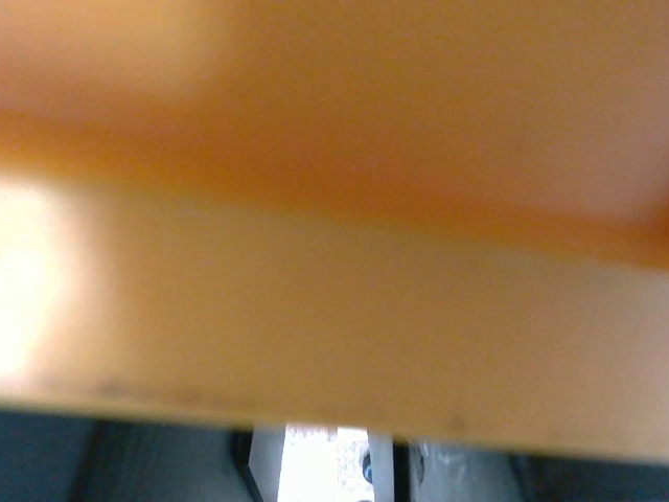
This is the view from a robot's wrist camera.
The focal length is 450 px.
**Question:** Compute the depth of pixel (74, 420) in camera coordinates.
A: 2 cm
B: 1 cm
C: 3 cm
D: 5 cm
**Answer:** C: 3 cm

**Question:** So how far away from us is pixel (291, 455) in this picture?
A: 31 cm
B: 53 cm
C: 11 cm
D: 18 cm
**Answer:** D: 18 cm

**Question:** Is pixel (247, 435) nearer to the point the photo was taken from than pixel (349, 462)?
A: No
B: Yes
**Answer:** B: Yes

